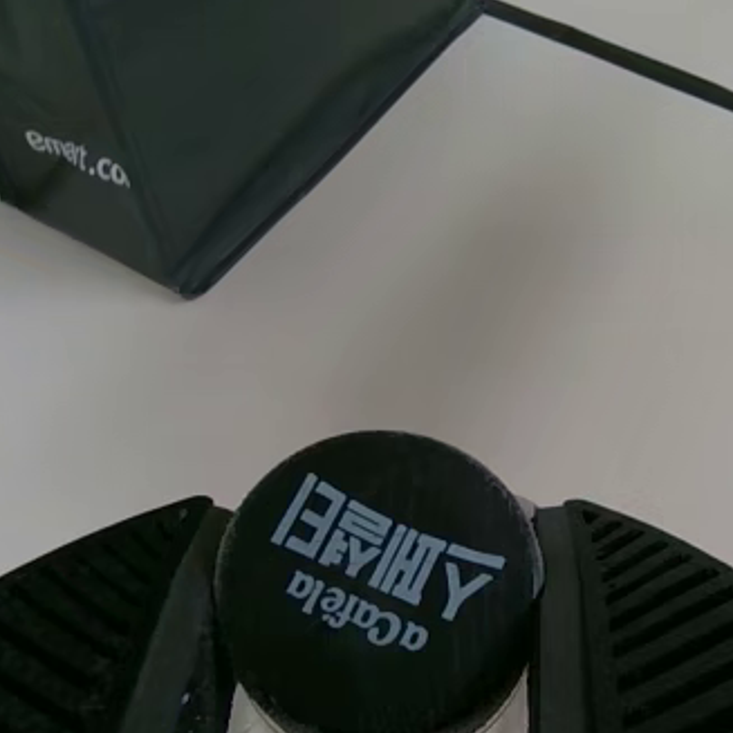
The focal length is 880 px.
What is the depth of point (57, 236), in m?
0.447
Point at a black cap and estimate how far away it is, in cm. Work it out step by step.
Pixel: (382, 568)
Edges: (218, 598), (532, 598)
Size in the image = 532 - 218 = 314 px
True size ≈ 3.8 cm
Depth = focal length · true size / size in the image = 880 · 3.8 / 314 = 10.6 cm
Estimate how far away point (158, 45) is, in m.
0.343
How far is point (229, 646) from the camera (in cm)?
10.3
